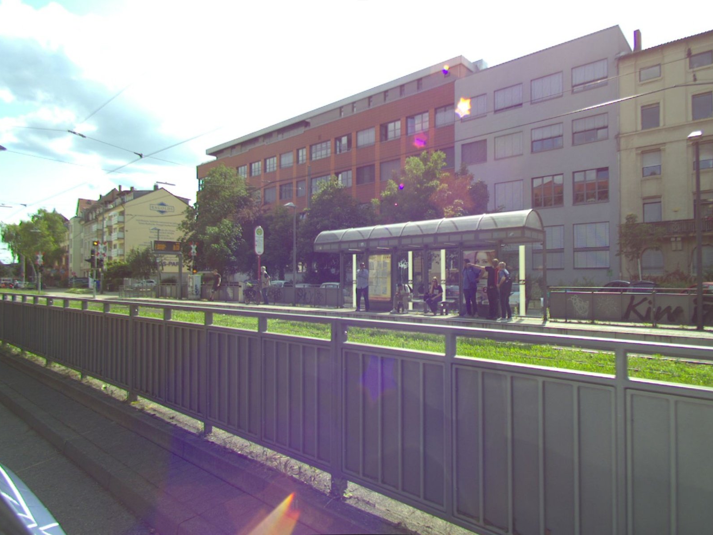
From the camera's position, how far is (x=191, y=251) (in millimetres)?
46668

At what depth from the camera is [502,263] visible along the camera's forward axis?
478 inches

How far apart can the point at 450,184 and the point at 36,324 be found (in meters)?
30.6

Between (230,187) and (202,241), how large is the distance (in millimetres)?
11228

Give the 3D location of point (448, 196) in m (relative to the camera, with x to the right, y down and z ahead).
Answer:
(6.07, -4.56, 29.31)

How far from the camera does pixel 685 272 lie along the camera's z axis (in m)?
30.8

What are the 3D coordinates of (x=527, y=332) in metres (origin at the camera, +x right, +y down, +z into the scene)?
(4.17, 1.53, 10.73)

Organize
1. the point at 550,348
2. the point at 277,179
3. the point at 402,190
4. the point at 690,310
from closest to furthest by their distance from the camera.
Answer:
the point at 550,348 → the point at 690,310 → the point at 402,190 → the point at 277,179

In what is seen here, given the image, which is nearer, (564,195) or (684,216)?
(684,216)

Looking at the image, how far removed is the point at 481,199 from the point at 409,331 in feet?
59.2

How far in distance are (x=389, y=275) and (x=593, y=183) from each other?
33769 millimetres

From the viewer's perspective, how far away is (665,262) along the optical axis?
31664 millimetres

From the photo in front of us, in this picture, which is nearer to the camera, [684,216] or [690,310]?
[690,310]

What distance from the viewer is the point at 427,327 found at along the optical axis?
1268 cm

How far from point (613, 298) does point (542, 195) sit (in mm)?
28516

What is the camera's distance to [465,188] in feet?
98.1

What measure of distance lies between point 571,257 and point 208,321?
3031 cm

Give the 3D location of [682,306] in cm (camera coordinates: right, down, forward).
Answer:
(794, 91, 1068)

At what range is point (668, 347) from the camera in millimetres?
8848

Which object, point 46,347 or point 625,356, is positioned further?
point 625,356

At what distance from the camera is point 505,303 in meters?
11.9

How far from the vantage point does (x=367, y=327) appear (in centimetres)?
1414

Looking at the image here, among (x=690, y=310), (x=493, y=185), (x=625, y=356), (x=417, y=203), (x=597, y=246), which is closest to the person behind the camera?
(x=625, y=356)
